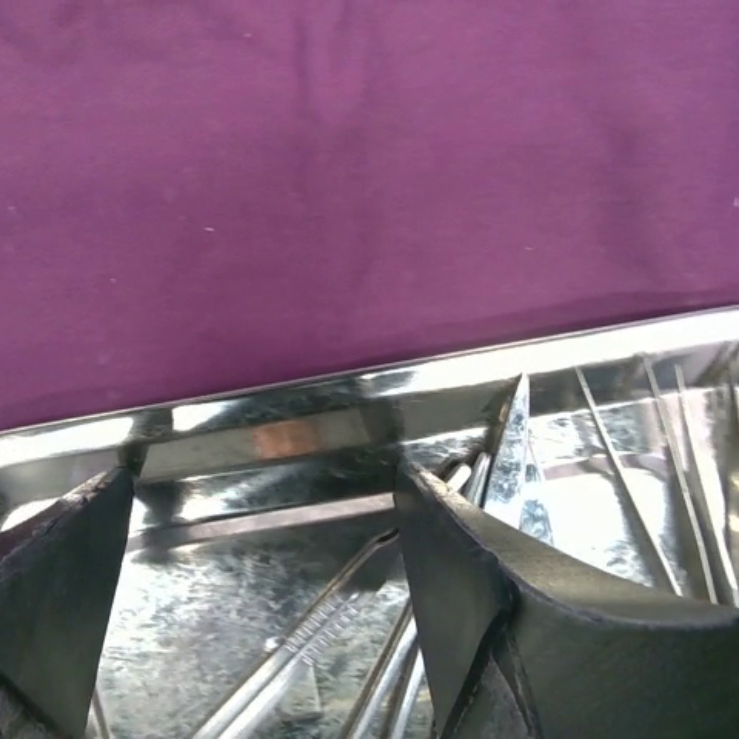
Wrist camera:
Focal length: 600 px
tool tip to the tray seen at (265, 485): 0.006 m.
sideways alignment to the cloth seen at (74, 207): Left: 0.044 m.
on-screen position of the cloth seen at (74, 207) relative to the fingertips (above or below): Above.
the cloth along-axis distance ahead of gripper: 0.043 m.
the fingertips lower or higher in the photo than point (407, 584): Higher.
